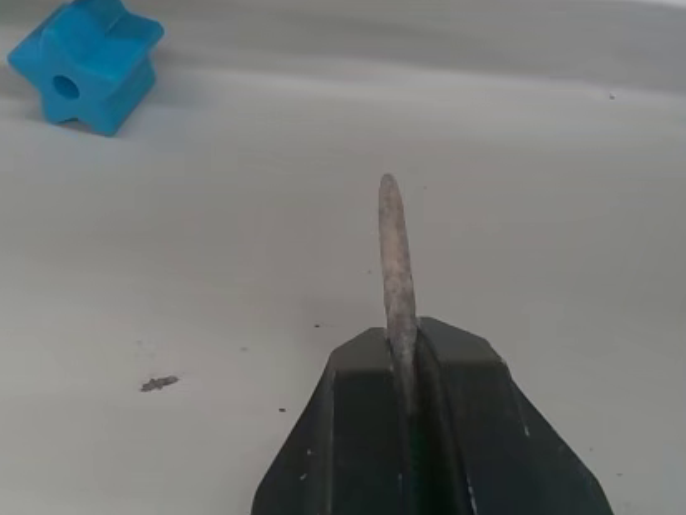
Operator: With the spot at (396, 279) as zero, what's the depth of the spot at (145, 334)? Answer in inches. Digits only.
Robot: 1.4
Operator: Of the two, the spot at (407, 371) and the spot at (97, 399), which one is farther back?
Robot: spot at (97, 399)
Operator: I need to know if the spot at (467, 462) is closer than 4 in to the camera.
Robot: Yes
Operator: The spot at (356, 120) — depth? Answer in inches. Digits only.
Robot: 7.6
Operator: How far away from the viewer does the spot at (507, 152) sit? Answer in inches. Digits only.
Robot: 7.4
